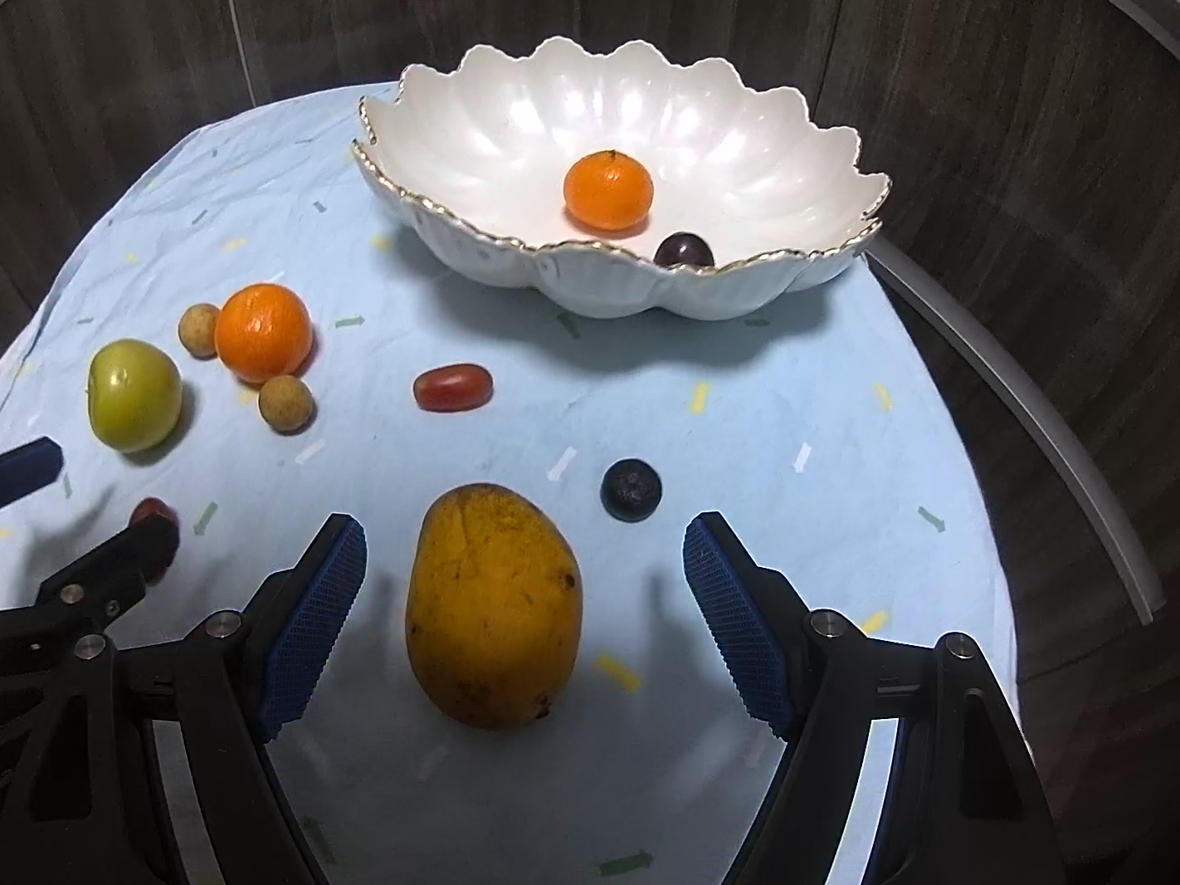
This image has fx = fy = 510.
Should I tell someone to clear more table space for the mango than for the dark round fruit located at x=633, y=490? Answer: yes
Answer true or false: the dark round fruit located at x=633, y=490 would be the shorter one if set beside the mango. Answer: true
